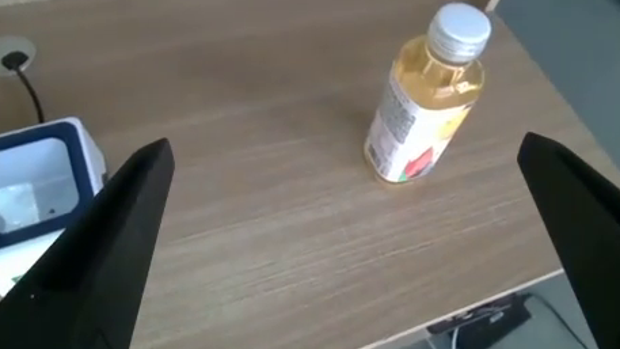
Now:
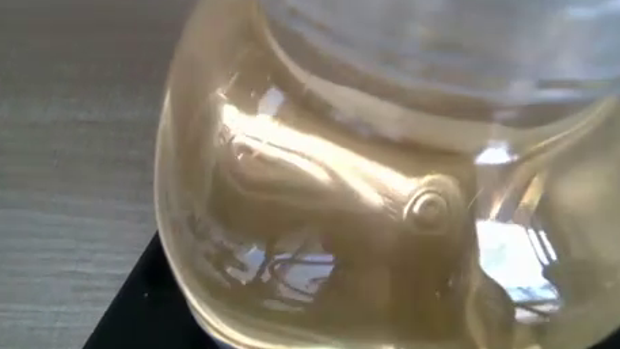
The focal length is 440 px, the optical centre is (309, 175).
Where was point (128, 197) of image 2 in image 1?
[256, 144]
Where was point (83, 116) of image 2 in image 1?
[211, 116]
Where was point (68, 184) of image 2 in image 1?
[224, 146]
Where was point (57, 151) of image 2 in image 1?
[209, 134]
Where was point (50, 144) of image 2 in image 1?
[204, 132]
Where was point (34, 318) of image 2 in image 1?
[244, 199]
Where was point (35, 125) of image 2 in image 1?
[190, 125]
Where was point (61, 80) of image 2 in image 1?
[188, 102]
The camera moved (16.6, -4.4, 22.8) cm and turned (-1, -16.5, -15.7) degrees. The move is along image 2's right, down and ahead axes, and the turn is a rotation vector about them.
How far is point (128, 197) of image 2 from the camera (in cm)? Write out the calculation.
In image 1: (256, 144)
Lens distortion: small
Corrected for the turn = (256, 144) rotated by (1, 16.5, 15.7) degrees = (394, 140)
Parallax in x = 394 - 128 = 266 px
Pixels from centre = 394 - 309 = 85 px
Depth = (focal length * move right - pixels from centre * move ahead) / parallax = (440 * 16.6 - 85 * 22.8) / 266 = (7304 - 1938) / 266 = 5366 / 266 = 20.2 cm
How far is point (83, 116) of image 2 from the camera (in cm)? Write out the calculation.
In image 1: (211, 116)
Lens distortion: small
Corrected for the turn = (211, 116) rotated by (1, 16.5, 15.7) degrees = (358, 102)
Parallax in x = 358 - 83 = 275 px
Pixels from centre = 358 - 309 = 49 px
Depth = (focal length * move right - pixels from centre * move ahead) / parallax = (440 * 16.6 - 49 * 22.8) / 275 = (7304 - 1117.2) / 275 = 6186.8 / 275 = 22.5 cm
